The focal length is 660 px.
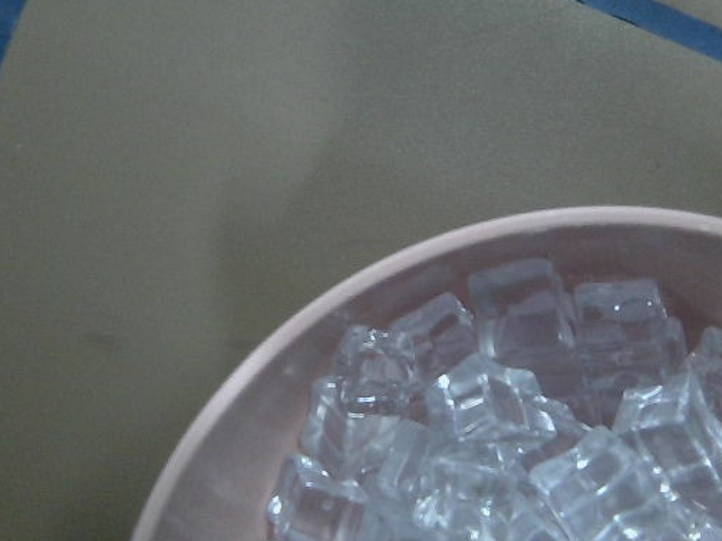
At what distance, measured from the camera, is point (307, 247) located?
22.7 centimetres

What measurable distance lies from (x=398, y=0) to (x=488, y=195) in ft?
0.237

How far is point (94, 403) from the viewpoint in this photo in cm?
23.3

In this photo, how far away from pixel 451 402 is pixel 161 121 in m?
0.135

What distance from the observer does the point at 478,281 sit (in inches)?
7.01

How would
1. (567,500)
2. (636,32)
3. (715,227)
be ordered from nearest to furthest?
(715,227)
(567,500)
(636,32)

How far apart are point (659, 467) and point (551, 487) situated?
30 mm

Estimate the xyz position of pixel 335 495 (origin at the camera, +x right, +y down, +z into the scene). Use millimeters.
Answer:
(-7, 62, 186)

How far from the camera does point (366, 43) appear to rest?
0.222 meters

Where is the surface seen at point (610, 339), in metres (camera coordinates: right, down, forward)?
(0.067, 0.019, 0.177)

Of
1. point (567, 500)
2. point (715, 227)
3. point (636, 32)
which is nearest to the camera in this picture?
point (715, 227)

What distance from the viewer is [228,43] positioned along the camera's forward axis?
0.223m

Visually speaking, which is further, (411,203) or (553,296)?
(411,203)

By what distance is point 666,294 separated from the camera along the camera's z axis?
17.5 centimetres

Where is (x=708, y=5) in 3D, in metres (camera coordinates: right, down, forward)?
(0.117, -0.090, 0.217)

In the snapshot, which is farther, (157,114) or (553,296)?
(157,114)

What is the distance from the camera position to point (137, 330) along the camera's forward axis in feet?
0.757

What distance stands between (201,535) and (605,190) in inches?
6.43

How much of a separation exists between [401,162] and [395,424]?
0.295 feet

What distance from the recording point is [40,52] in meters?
0.225

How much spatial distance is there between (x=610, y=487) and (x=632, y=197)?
10.0 cm

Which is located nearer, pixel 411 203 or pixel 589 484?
pixel 589 484

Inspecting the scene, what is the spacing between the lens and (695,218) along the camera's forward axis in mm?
126
